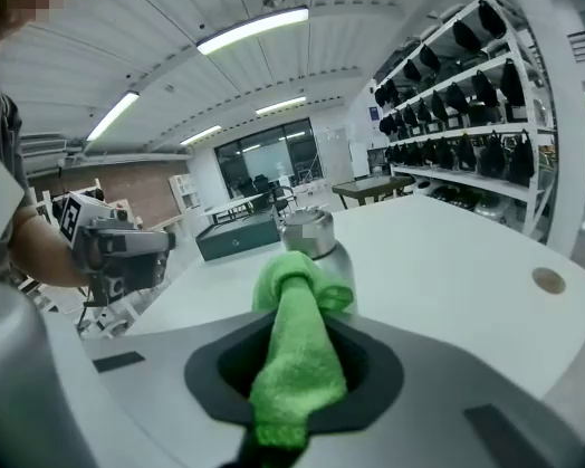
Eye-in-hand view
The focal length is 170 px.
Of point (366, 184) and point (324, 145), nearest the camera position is point (366, 184).
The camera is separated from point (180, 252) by 339 centimeters.
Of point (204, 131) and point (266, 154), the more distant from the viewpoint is point (266, 154).
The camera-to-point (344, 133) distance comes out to 441 centimeters.
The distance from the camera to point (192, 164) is 515 centimeters.
